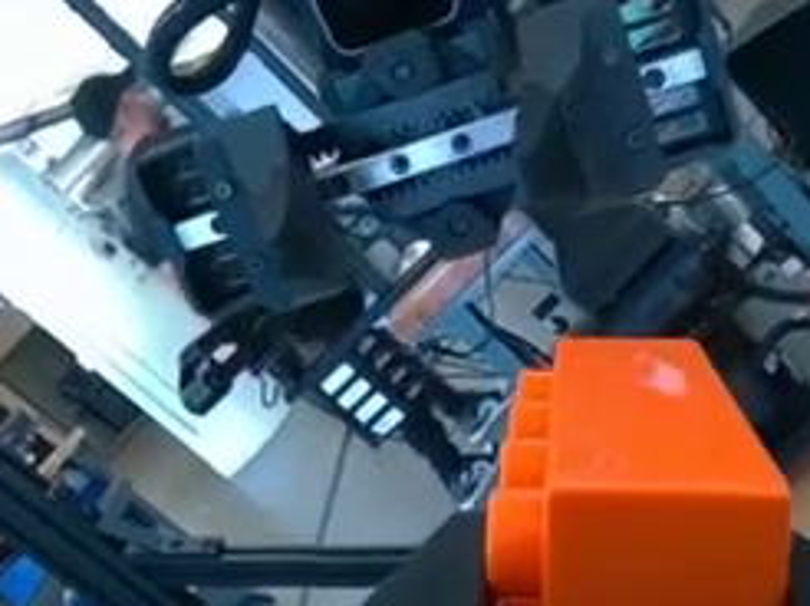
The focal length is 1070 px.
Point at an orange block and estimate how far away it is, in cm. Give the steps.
Pixel: (640, 508)
Edge pixels: (495, 594), (785, 594)
Span in the image = 785 - 495 = 290 px
Physical span ~ 2.3 cm
Distance from the camera = focal length * physical span / span in the image = 1070 * 2.3 / 290 = 8.5 cm
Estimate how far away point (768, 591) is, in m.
0.086
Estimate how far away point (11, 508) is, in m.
0.636
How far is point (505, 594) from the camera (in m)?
0.087
